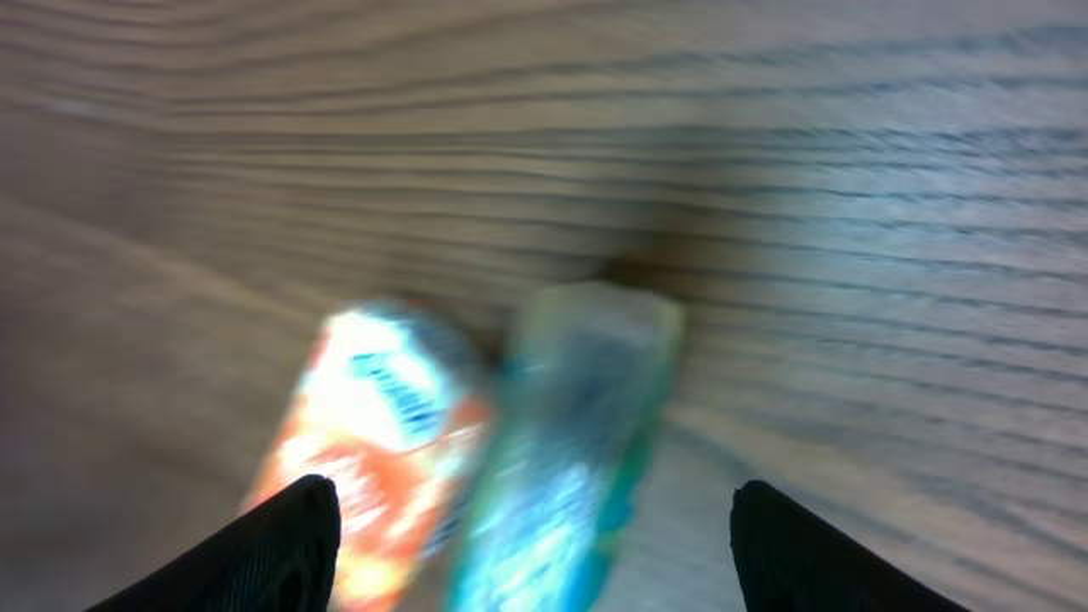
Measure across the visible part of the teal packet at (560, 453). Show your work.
True size ≈ 2.9 cm
Edge pixels: (496, 436), (641, 475)
Apparent size = √((641 − 496)² + (475 − 436)²) = 150 px
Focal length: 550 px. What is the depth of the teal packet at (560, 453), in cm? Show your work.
Distance from the camera = focal length × true size ÷ apparent size = 550 × 2.9 ÷ 150 = 10.6 cm
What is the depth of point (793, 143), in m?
0.131
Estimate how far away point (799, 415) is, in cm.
13.5
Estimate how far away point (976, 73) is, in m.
0.119
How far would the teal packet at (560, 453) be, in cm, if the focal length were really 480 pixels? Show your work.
Distance from the camera = focal length × true size ÷ apparent size = 480 × 2.9 ÷ 150 = 9.3 cm
